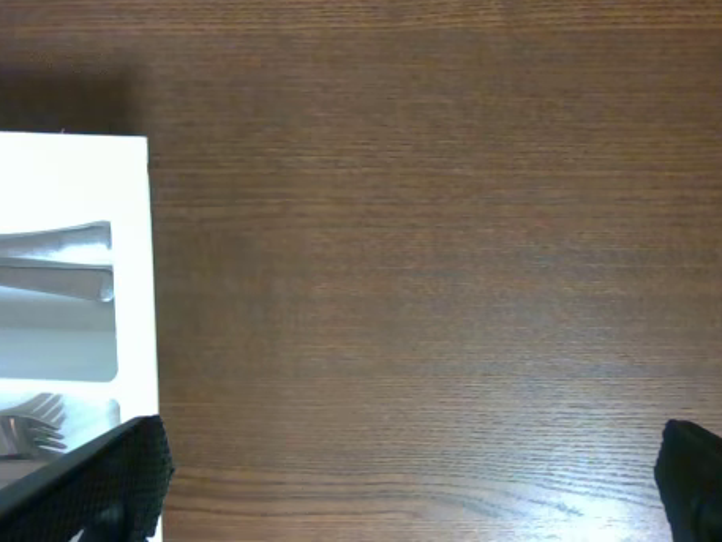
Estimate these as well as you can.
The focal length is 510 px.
[request] Find the distance between the fork at 10,436 and the camera. Answer in a sentence.
[reply] Measured from the camera, the fork at 10,436 is 28.8 centimetres away.
[request] Work out how far left or right the fork at 10,436 is from the claw. Answer in a sentence.
[reply] I need to move sideways to line up with the fork at 10,436, and the move is 22.7 centimetres to the left.
